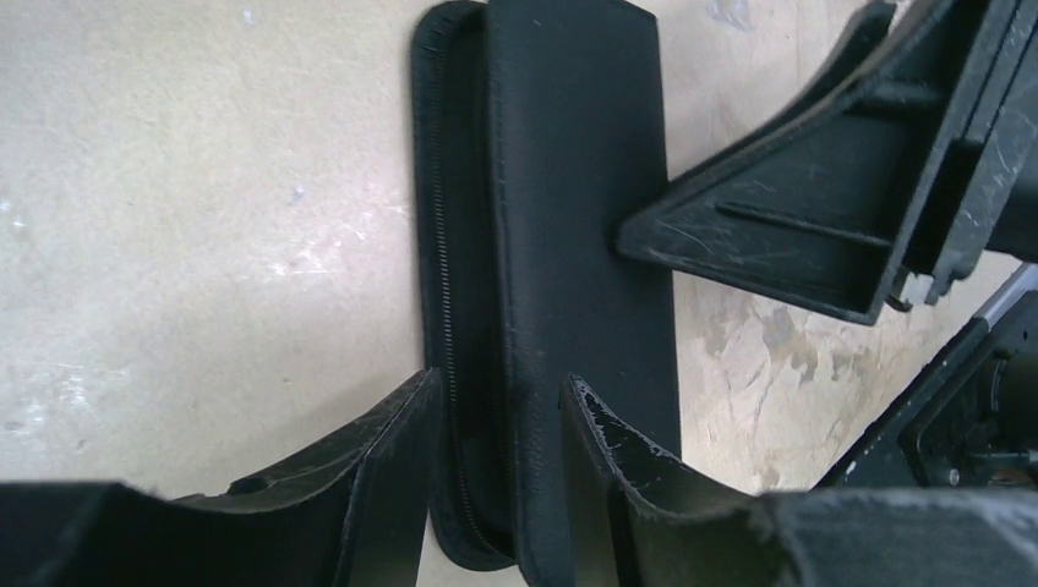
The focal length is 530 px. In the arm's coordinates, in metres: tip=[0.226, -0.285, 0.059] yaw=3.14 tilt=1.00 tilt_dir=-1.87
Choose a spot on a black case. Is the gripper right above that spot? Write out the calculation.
Black case: at (539, 91)
Spot straight below the gripper: (458, 377)
Offset right in the image: about 0.019 m
Offset up in the image: about 0.096 m
Image right, in the arm's axes = (cos(yaw), sin(yaw)) = (cos(3.14), sin(3.14)) = (-1.000, 0.002)
Image up, in the arm's axes = (-sin(yaw), cos(yaw)) = (-0.002, -1.000)
Move = offset right * image right + offset up * image up = 0.019 * (-1.000, 0.002) + 0.096 * (-0.002, -1.000) = (-0.019, -0.096) m
Goal = tip + move = (0.226, -0.285) + (-0.019, -0.096) = (0.207, -0.381) m
Distance to move = sqrt((-0.019)^2 + (-0.096)^2) = 0.098 m
Lined up (within 0.02 m)? 0.098 >= 0.02, so no
